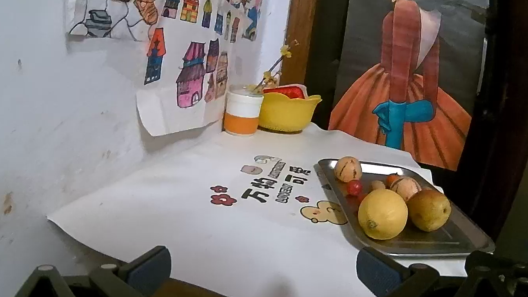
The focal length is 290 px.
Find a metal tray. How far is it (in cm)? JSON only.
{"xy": [460, 236], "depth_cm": 31.9}
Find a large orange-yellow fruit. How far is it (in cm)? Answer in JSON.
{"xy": [381, 215], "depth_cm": 27.8}
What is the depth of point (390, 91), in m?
0.993
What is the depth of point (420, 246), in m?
0.292
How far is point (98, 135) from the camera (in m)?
0.292
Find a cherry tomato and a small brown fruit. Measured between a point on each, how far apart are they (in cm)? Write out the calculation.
Cherry tomato: at (353, 188), depth: about 40.5 cm
Small brown fruit: at (347, 167), depth: about 44.9 cm
Difference in the image plane: about 3.2 cm
Depth difference = 44.9 - 40.5 = 4.4 cm
Straight-line distance = sqrt(difference in the image plane^2 + depth difference^2) = sqrt(3.2^2 + 4.4^2) = 5.4 cm
